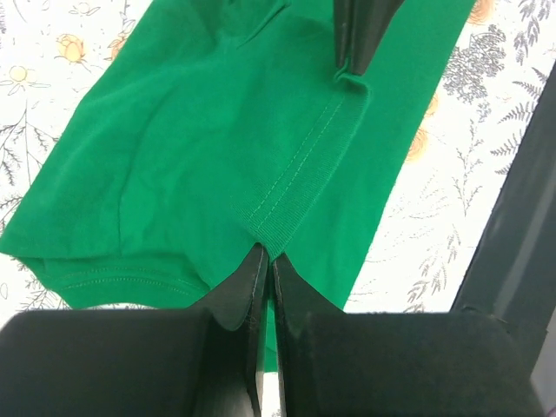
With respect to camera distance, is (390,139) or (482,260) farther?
(482,260)

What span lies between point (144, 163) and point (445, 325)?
0.779ft

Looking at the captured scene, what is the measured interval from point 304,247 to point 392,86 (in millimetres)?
157

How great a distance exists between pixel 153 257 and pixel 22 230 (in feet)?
0.285

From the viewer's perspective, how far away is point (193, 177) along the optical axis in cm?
24.3

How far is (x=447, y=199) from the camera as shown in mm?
319

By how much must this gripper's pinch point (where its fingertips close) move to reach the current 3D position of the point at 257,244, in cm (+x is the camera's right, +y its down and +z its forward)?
(-0.4, -0.4, -0.6)

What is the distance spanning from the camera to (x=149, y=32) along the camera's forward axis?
0.783 feet

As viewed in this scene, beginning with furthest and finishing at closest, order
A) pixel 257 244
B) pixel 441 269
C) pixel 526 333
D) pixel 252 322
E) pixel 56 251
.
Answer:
pixel 526 333 > pixel 441 269 > pixel 56 251 > pixel 257 244 > pixel 252 322

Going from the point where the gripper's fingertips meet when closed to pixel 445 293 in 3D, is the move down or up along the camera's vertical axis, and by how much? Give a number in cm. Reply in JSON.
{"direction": "down", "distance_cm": 6.1}

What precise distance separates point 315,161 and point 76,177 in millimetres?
168

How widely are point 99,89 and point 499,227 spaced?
1.234 feet

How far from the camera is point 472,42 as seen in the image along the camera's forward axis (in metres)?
0.313

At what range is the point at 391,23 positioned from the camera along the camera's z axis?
0.947 ft

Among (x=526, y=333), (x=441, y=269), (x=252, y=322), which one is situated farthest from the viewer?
(x=526, y=333)

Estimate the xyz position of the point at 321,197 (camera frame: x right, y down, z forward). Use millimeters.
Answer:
(42, -12, 285)

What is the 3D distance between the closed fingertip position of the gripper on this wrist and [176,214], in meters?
0.118

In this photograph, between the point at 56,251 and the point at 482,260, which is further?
the point at 482,260

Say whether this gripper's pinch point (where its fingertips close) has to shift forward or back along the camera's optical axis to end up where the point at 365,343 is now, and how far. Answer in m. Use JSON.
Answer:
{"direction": "back", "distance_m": 0.118}

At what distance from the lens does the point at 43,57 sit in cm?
23.2

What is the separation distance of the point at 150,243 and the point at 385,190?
0.650ft

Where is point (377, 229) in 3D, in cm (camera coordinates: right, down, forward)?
(9.5, 1.6, 30.4)

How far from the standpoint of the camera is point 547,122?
0.341 m

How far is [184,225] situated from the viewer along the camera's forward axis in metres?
0.245

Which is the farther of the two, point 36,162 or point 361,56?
point 36,162

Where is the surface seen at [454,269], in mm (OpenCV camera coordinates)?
(177, 56, 326)

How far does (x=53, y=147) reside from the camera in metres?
0.236
